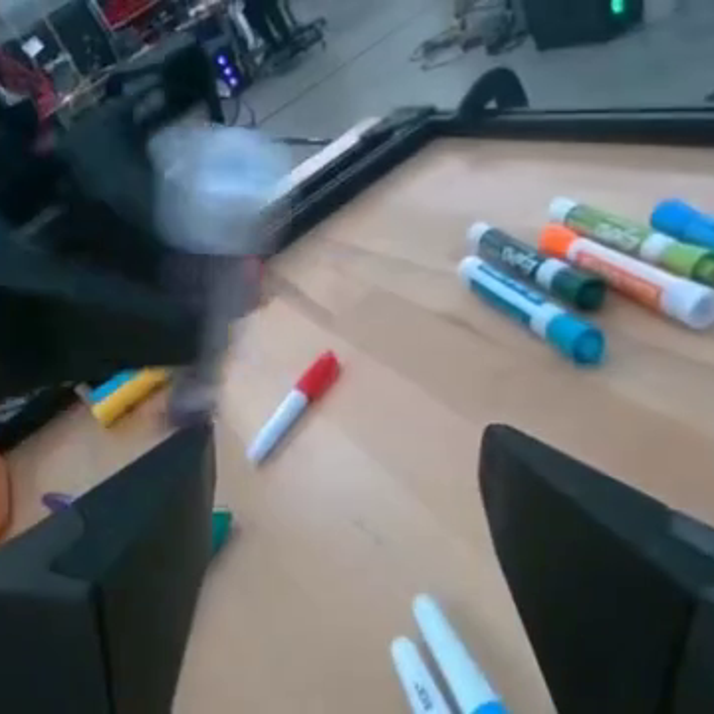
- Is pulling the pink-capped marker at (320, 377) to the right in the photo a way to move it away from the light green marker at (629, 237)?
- no
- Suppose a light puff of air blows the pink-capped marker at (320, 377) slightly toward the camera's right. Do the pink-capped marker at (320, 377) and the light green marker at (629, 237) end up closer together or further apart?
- closer together
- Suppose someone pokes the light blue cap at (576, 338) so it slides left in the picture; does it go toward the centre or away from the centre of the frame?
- toward the centre
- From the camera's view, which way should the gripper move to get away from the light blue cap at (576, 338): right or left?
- left
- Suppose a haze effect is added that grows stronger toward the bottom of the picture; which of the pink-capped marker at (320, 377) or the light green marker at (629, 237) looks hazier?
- the pink-capped marker
